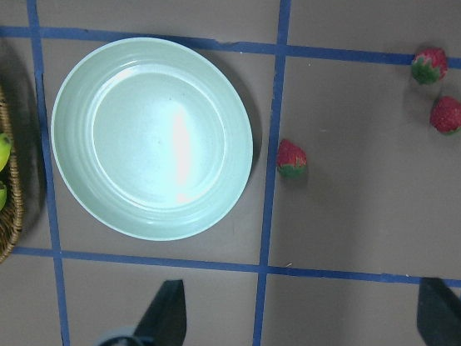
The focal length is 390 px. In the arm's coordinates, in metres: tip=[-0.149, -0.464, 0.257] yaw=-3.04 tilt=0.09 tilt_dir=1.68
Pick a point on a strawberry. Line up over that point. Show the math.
Strawberry: pixel (429, 63)
Where the gripper would land: (289, 163)
Gap right in the picture ~ 0.126 m
Gap up in the picture ~ 0.090 m
Picture right, in the arm's axes = (cos(yaw), sin(yaw)) = (cos(-3.04), sin(-3.04)) = (-0.995, -0.101)
Picture up, in the arm's axes = (-sin(yaw), cos(yaw)) = (0.101, -0.995)
Move = gap right * picture right + gap up * picture up = 0.126 * (-0.995, -0.101) + 0.090 * (0.101, -0.995) = (-0.116, -0.102) m
New position = tip + move = (-0.149, -0.464) + (-0.116, -0.102) = (-0.265, -0.566) m
Distance to move = sqrt((-0.116)**2 + (-0.102)**2) = 0.154 m
Lined up to begin with (within 0.02 m)? 0.154 >= 0.02, so no
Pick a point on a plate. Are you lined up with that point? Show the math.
Plate: pixel (152, 131)
Where the gripper would land: (289, 163)
Gap right in the picture ~ -0.138 m
Gap up in the picture ~ 0.030 m
Picture right, in the arm's axes = (cos(yaw), sin(yaw)) = (cos(-3.04), sin(-3.04)) = (-0.995, -0.101)
Picture up, in the arm's axes = (-sin(yaw), cos(yaw)) = (0.101, -0.995)
Move = gap right * picture right + gap up * picture up = -0.138 * (-0.995, -0.101) + 0.030 * (0.101, -0.995) = (0.140, -0.016) m
New position = tip + move = (-0.149, -0.464) + (0.140, -0.016) = (-0.009, -0.480) m
Distance to move = sqrt(0.140**2 + (-0.016)**2) = 0.141 m
Lined up (within 0.02 m)? 0.141 >= 0.02, so no
